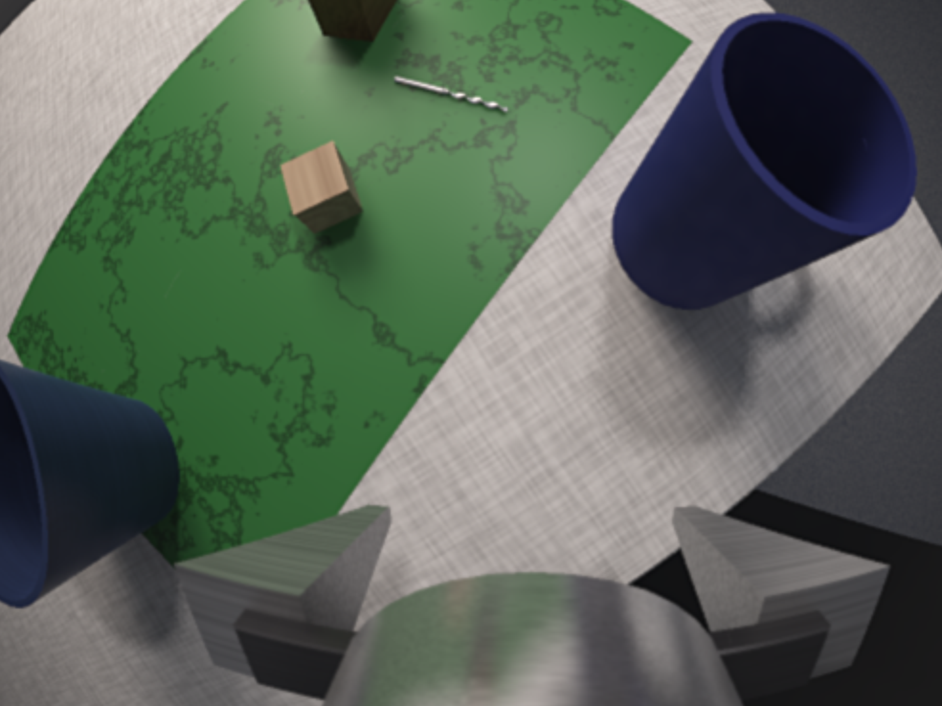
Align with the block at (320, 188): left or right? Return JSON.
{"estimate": "left"}
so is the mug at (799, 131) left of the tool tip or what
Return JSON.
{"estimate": false}
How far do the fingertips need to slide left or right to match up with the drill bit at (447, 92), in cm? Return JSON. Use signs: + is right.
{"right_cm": -4.0}
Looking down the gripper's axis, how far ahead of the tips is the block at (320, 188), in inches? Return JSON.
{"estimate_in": 2.5}
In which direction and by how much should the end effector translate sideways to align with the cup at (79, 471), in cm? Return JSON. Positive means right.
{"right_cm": -14.7}
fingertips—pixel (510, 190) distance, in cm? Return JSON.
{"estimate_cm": 13.7}
